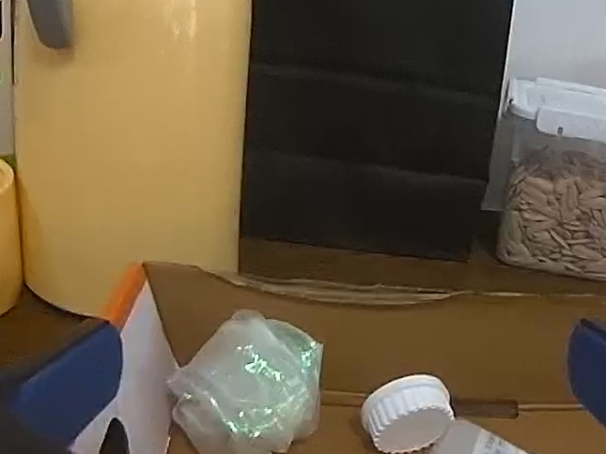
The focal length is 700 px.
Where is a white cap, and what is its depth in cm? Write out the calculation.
Pixel: (409, 403)
Edge pixels: (367, 435), (449, 394)
Apparent span = √((449 − 367)² + (435 − 394)²) = 92 px
Physical span ≈ 4.0 cm
Distance = focal length × physical span / apparent span = 700 × 4.0 / 92 = 30.4 cm
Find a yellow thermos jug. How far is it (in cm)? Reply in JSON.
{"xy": [136, 70], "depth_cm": 34.2}
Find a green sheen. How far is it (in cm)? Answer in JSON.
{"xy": [249, 385], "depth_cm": 26.3}
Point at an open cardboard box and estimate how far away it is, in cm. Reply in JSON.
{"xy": [446, 333], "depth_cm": 32.3}
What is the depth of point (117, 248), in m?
0.367
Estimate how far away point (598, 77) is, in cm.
59.0
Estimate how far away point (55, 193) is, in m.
0.358
